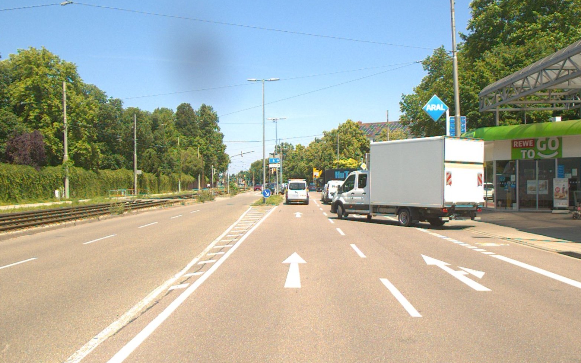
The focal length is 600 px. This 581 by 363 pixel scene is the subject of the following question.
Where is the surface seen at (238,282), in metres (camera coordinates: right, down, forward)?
(-0.83, 1.55, 9.67)

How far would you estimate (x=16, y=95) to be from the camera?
6445 cm

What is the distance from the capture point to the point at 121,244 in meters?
16.4

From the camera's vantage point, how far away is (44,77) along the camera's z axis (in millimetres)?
61808

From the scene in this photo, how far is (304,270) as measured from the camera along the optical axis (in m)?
11.1

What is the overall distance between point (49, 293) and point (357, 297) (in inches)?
174

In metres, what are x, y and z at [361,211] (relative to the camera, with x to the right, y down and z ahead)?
(3.13, 1.26, 26.43)

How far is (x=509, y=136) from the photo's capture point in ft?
91.4

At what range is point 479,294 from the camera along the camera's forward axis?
8631 millimetres

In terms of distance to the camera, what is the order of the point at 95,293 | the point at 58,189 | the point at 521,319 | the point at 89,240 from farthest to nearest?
the point at 58,189 → the point at 89,240 → the point at 95,293 → the point at 521,319

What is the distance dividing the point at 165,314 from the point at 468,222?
19.8m

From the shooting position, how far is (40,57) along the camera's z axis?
62.8m

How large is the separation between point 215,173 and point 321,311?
198 ft

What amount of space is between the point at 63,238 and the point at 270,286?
447 inches

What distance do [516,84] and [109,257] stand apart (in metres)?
23.0

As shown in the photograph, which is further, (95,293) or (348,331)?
(95,293)

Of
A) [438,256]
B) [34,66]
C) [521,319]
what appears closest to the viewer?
[521,319]

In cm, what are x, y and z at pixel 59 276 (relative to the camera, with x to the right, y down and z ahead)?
(-404, 159, 1062)

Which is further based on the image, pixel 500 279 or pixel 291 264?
pixel 291 264

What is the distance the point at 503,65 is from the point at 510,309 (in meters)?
46.6

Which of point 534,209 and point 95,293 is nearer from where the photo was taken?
point 95,293

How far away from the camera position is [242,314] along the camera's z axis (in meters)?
7.20

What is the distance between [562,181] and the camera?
2673 cm
